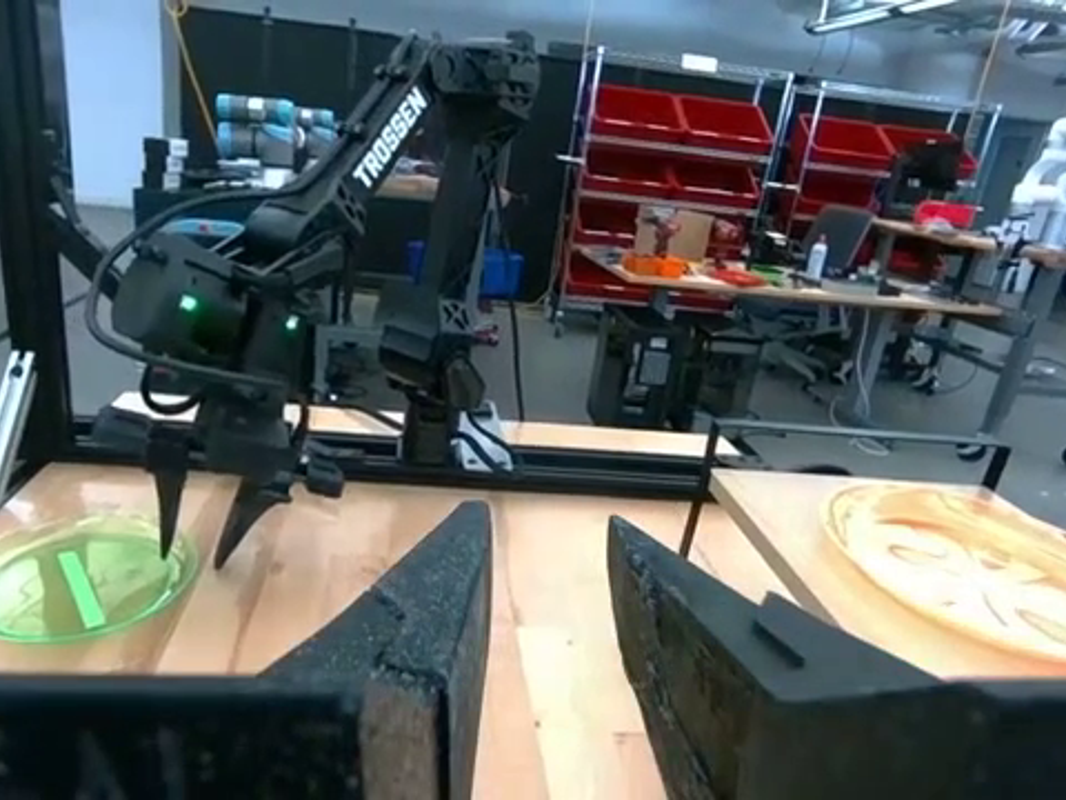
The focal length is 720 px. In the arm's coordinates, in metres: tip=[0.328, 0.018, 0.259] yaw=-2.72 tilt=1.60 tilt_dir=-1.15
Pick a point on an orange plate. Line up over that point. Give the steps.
Orange plate: at (967, 567)
Spot straight below the gripper: below the picture
Gap right in the picture ≈ 0.258 m
Gap up in the picture ≈ 0.224 m
Picture right, in the arm's axes = (cos(yaw), sin(yaw)) = (cos(-2.72), sin(-2.72)) = (-0.912, -0.409)
Picture up, in the arm's axes = (-sin(yaw), cos(yaw)) = (0.409, -0.912)
Move = gap right × picture right + gap up × picture up = 0.258 × (-0.912, -0.409) + 0.224 × (0.409, -0.912) = (-0.144, -0.310) m
New position = tip + move = (0.328, 0.018) + (-0.144, -0.310) = (0.184, -0.292) m
Length of the move = √((-0.144)² + (-0.310)²) = 0.342 m
Already lined up (within 0.02 m)? 0.342 ≥ 0.02, so no
